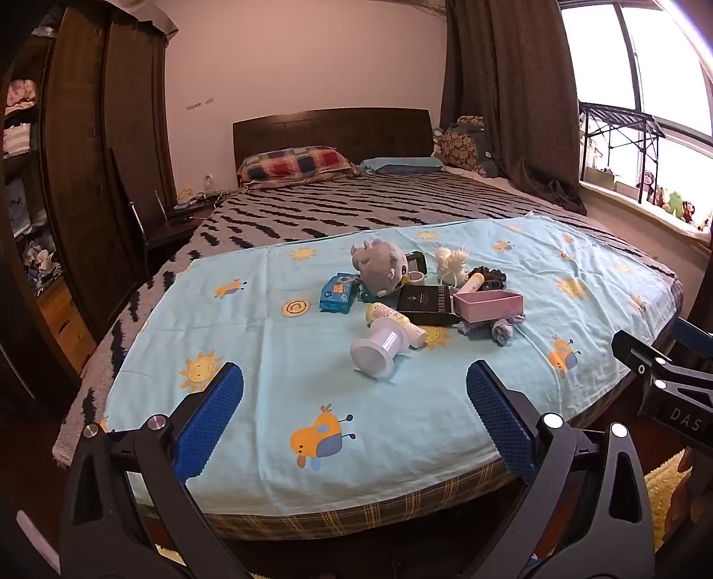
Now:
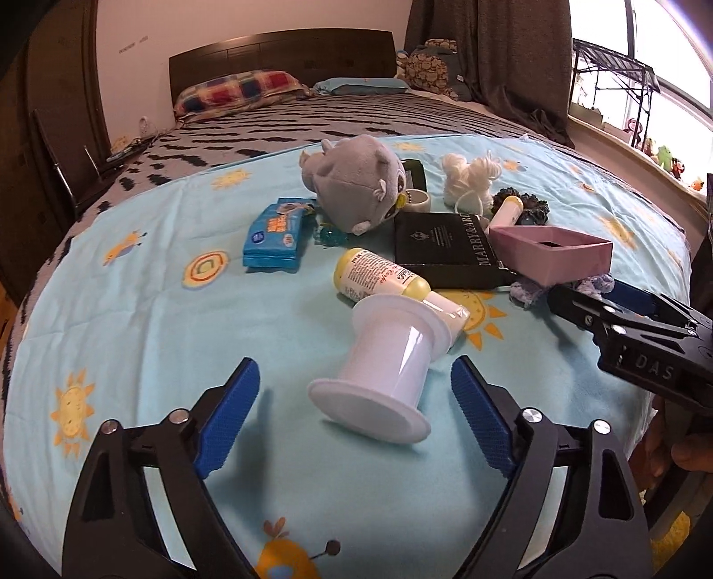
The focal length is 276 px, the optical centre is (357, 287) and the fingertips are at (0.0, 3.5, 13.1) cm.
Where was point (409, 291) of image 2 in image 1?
[398, 321]
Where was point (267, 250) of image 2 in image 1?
[332, 301]
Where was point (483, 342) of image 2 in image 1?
[434, 348]
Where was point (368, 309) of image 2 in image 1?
[376, 324]
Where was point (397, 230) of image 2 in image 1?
[401, 295]
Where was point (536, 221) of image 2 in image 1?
[494, 287]
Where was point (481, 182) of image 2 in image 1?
[456, 266]
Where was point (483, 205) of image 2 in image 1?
[457, 280]
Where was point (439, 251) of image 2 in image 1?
[420, 305]
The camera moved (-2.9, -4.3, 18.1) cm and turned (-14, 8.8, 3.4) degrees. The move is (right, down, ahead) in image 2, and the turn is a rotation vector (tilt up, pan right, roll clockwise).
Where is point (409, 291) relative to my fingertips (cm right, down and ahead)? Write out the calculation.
Same point in image 1: (398, 321)
Lens distortion: small
Without the rotation = (398, 321) rotated by (14, -8.8, -3.4) degrees = (355, 252)
Shift in x = 355 - 409 = -54 px
Pixels from centre = 355 - 357 = -2 px
Depth = (focal length · move right - pixels from centre · move ahead) / shift = (276 · (-2.9) - (-2) · 18.1) / (-54) = (-800.4 - (-36.2)) / (-54) = -764.2 / (-54) = 14.2 cm
Right of the camera = (x - centre x) · depth / focal length = (409 - 357) · 14.2 / 276 = 2.7 cm
Down from the camera = (y - centre y) · depth / focal length = (291 - 287) · 14.2 / 276 = 0.2 cm
From the fingertips = (right, down, depth) - fingertips = (2.7, 0.2, 14.2) - (0.0, 3.5, 13.1) = (2.7, -3.3, 1.1) cm
Is that point where the fingertips would close? no
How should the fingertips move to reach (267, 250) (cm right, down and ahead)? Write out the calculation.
Same point in image 1: (332, 301)
Lens distortion: too large to triangulate
Depth ≈ 18.7 cm
Right of the camera ≈ -6.3 cm
Down from the camera ≈ -2.6 cm
From the fingertips = (right, down, depth) - fingertips = (-6.3, -2.6, 18.7) - (0.0, 3.5, 13.1) = (-6.3, -6.1, 5.6) cm
Is that point where the fingertips would close? no
